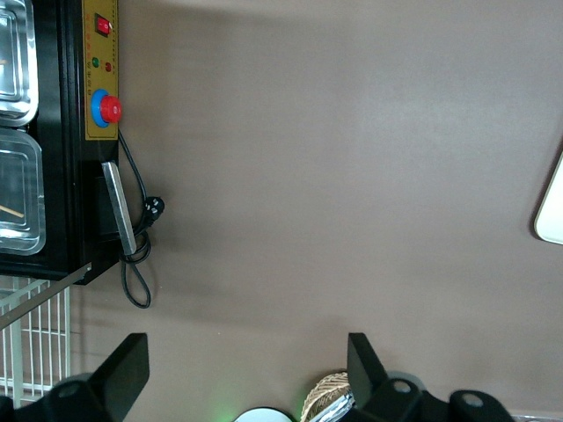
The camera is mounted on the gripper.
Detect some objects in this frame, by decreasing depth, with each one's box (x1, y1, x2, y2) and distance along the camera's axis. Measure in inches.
1. white wire rack: [0, 275, 70, 408]; 27.5 in
2. wicker basket: [300, 372, 350, 422]; 25.4 in
3. clear plastic container: [0, 128, 46, 255]; 18.8 in

